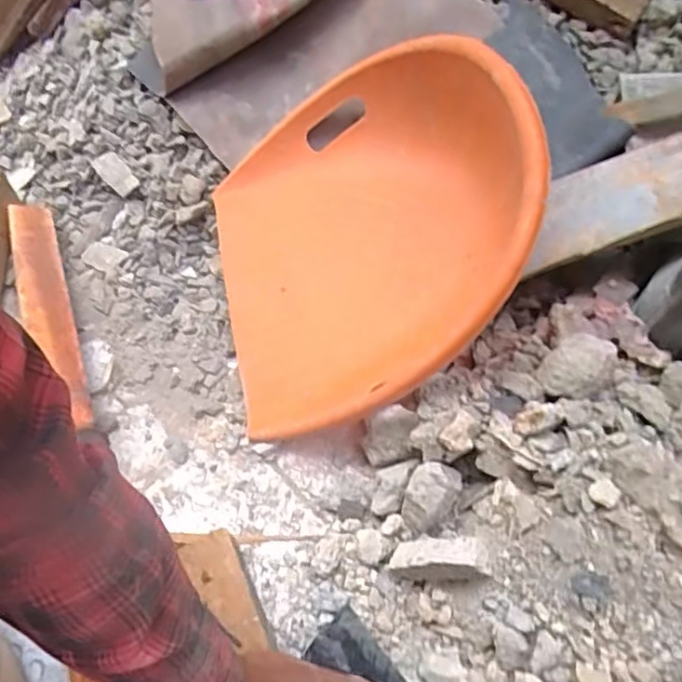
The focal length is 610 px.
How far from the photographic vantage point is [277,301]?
0.73m

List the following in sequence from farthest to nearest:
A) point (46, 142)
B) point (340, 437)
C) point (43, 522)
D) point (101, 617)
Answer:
point (46, 142) → point (340, 437) → point (101, 617) → point (43, 522)

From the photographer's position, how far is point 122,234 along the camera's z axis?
863mm

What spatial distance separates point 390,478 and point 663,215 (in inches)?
15.13

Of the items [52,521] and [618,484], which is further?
[618,484]

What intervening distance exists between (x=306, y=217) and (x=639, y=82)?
1.555 ft

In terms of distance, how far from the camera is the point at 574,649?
1.480 ft

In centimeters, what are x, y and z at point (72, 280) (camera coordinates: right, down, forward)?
(-37.1, -8.4, 83.8)

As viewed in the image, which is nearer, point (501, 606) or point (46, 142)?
point (501, 606)

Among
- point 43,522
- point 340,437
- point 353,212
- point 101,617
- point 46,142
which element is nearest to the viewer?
point 43,522

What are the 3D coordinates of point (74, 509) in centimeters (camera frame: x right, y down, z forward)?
(-13.9, 8.8, 31.6)

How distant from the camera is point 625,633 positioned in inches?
17.34

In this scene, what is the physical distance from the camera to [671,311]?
1.859ft

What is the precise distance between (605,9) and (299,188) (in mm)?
485

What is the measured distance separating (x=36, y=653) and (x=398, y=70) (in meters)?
0.72

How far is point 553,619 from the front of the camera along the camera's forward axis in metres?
0.46

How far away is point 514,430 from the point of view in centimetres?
52.3

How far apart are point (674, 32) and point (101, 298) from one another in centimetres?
86.0

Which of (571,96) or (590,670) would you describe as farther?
(571,96)

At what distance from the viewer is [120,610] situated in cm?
35.4

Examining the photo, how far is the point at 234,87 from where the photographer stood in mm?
855

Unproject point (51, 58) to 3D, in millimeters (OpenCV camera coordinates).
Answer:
(-514, -502, 1081)

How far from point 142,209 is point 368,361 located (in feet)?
1.49
